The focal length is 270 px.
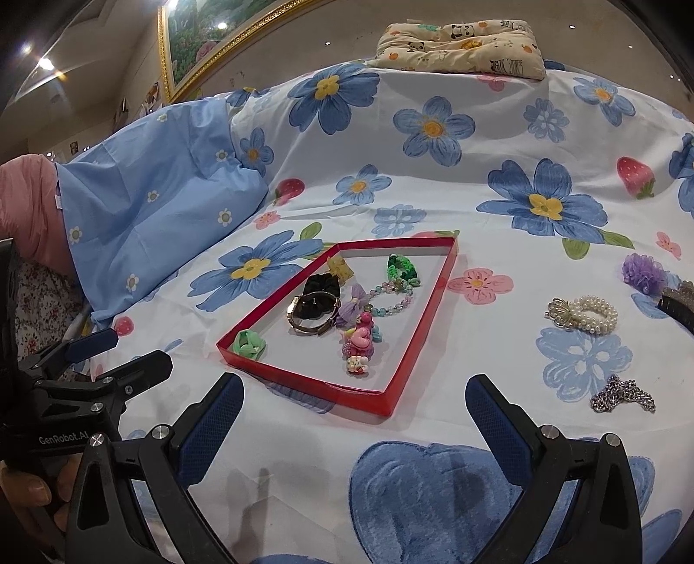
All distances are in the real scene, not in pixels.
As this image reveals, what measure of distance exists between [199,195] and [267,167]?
233 millimetres

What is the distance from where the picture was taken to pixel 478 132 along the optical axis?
1.508ft

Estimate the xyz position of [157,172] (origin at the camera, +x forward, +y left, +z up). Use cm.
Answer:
(63.1, 64.3, 41.3)

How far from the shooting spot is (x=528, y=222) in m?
0.383

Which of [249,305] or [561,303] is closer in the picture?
[561,303]

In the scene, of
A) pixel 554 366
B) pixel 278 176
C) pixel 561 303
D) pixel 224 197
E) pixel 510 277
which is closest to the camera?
pixel 554 366

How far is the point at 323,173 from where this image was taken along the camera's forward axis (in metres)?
0.670

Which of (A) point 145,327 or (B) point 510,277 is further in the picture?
(A) point 145,327

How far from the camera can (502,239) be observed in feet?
1.201

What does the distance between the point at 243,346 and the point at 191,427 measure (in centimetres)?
22.2

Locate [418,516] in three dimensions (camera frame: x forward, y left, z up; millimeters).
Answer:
(104, -35, -116)

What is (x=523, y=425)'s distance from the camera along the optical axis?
6.6cm

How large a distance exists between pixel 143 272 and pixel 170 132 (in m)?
0.552

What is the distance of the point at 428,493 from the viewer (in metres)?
0.109

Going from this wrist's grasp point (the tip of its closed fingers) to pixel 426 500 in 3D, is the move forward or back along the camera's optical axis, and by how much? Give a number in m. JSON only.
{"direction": "back", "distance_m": 0.022}

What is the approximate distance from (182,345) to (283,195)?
1.984 feet

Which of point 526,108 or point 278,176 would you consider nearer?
point 526,108

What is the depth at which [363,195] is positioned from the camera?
0.592m

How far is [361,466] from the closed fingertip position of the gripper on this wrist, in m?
0.058

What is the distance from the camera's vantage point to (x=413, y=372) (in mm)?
216

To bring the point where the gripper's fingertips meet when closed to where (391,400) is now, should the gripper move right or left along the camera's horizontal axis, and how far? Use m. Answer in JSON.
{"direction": "right", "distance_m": 0.027}

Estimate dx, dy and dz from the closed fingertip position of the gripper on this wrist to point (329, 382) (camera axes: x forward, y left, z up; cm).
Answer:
(10.2, 2.2, -3.9)

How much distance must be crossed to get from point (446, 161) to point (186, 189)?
0.763m

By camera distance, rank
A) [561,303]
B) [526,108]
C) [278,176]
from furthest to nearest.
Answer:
1. [278,176]
2. [526,108]
3. [561,303]

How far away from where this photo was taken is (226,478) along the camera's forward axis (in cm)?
13.5

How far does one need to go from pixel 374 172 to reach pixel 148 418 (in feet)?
2.137

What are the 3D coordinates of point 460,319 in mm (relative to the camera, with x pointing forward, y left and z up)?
(261, -112, -23)
